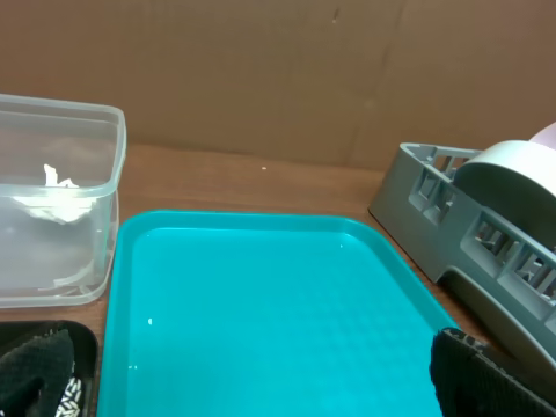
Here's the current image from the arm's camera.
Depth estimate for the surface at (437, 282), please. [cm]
43.6
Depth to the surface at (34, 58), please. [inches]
18.6
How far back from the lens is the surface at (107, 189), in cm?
25.4
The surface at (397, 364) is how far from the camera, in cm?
32.1
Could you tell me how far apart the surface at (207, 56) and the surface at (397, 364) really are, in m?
0.450
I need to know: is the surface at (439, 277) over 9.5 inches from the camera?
yes
